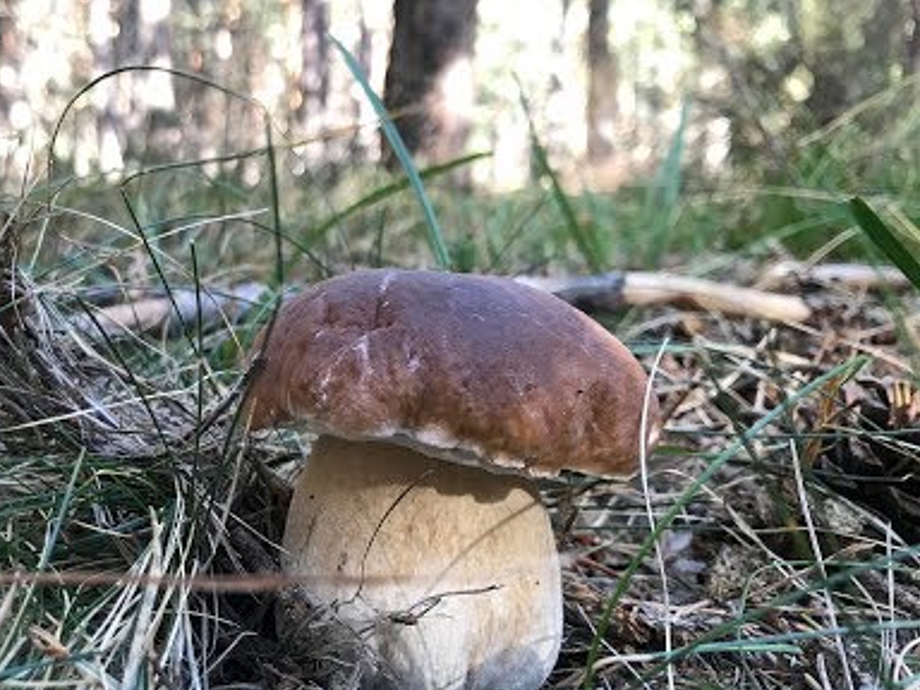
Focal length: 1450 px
- Width across the white mushroom stem, please. No need to be exact.
- About 6 cm
- What is the distance between the brown mushroom cap located at (454, 374) and the mushroom located at (439, 475), measured point to point? No need to be exact.
- About 4 cm
- Between the green grass blade located at (401, 154) and the brown mushroom cap, which is further from where the shot was taken?
- The green grass blade
- Give me the range from the camera to the mushroom located at (439, 475). No need to be exact.
- About 36 cm
- Along its longest axis, how long is the brown mushroom cap? No need to be exact.
- About 9 cm
- Give the depth of the white mushroom stem relative to the camera. No need to be exact.
- About 36 cm
